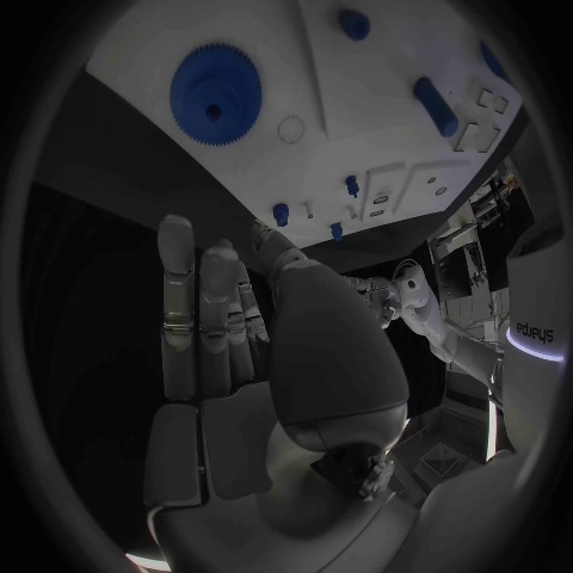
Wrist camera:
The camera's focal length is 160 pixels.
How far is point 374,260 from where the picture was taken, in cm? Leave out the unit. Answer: 57.1
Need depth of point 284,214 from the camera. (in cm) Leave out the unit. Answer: 20.5
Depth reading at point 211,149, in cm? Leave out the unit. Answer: 11.5
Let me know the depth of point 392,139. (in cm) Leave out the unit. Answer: 11.6
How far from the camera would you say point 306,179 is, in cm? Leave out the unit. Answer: 17.1
